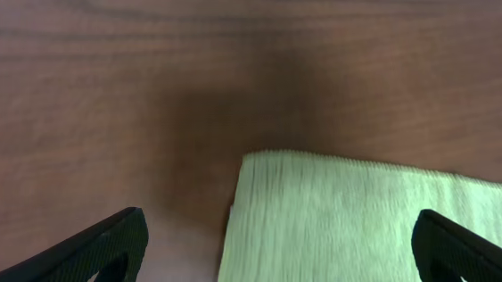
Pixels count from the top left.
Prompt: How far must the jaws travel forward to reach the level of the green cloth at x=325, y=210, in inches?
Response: 2.6

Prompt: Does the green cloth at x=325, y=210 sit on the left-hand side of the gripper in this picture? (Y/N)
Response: N

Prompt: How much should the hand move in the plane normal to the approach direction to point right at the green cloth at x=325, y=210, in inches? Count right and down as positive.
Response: [1.2, 2.2]

